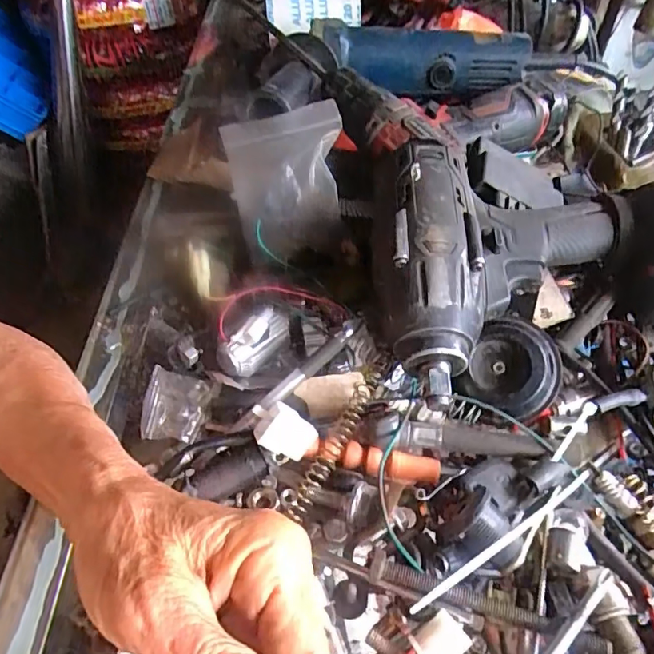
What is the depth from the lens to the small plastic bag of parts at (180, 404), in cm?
32.1
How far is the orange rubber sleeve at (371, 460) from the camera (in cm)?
28.9
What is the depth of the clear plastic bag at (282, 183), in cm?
39.3
